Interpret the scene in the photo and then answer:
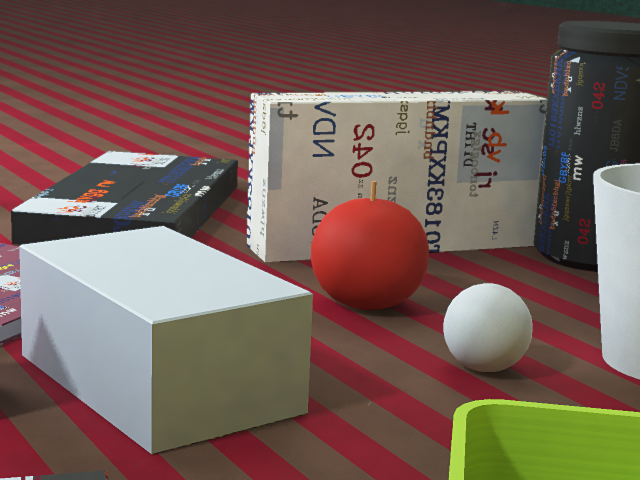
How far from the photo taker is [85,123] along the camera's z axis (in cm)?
111.1

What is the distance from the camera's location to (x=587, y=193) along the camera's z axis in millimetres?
672

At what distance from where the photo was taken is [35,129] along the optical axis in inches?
42.03

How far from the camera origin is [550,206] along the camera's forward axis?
0.692 meters

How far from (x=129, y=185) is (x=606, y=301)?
1.153 ft

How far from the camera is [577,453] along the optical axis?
38.3 cm

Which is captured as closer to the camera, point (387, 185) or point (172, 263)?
point (172, 263)

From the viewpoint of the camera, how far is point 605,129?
660 mm

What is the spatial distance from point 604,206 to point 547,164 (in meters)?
0.182

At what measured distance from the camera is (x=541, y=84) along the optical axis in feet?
5.142

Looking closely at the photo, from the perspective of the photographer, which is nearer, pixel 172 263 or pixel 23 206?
pixel 172 263

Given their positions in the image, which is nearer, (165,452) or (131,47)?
(165,452)

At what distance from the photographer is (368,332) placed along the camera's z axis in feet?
1.857

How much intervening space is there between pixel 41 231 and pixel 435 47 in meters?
1.422

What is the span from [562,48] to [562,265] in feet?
0.425

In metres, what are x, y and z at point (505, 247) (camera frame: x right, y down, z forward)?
(0.117, 0.005, 0.729)

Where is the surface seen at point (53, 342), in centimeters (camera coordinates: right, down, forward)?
(-11.2, 4.3, 48.4)
